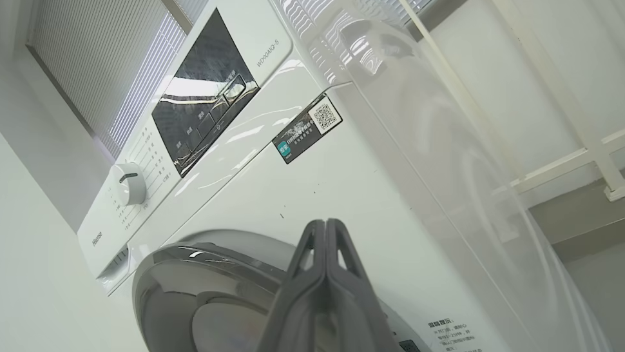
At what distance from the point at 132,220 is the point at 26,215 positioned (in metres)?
1.767

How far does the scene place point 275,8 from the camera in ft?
0.798

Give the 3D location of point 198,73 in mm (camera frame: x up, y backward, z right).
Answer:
(97, -299, -108)

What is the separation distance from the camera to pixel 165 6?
1.332m

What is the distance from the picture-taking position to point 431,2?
3.046 ft

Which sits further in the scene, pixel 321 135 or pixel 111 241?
pixel 111 241

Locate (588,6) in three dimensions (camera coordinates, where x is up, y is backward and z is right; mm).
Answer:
(446, -783, 726)

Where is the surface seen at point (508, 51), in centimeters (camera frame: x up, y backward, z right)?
(36.3, -89.2, 56.9)

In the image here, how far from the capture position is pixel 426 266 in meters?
0.249

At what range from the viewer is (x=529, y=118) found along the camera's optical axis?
0.925m

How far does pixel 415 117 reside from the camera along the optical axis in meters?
0.344

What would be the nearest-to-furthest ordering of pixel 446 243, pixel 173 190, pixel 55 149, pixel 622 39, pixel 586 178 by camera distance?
pixel 446 243, pixel 173 190, pixel 622 39, pixel 586 178, pixel 55 149

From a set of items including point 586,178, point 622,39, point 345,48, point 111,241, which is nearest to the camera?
point 345,48

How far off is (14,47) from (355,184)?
2575 millimetres

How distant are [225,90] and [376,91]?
0.465 feet

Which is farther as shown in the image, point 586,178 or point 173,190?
point 586,178

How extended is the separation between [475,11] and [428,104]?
2.287 feet

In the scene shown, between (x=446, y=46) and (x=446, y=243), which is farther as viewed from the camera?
(x=446, y=46)

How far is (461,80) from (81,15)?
1.834 m

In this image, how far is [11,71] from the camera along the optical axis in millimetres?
1828

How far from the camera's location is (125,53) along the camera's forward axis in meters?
1.543

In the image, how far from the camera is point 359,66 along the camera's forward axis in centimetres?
29.9

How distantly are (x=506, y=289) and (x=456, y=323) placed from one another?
0.271 ft
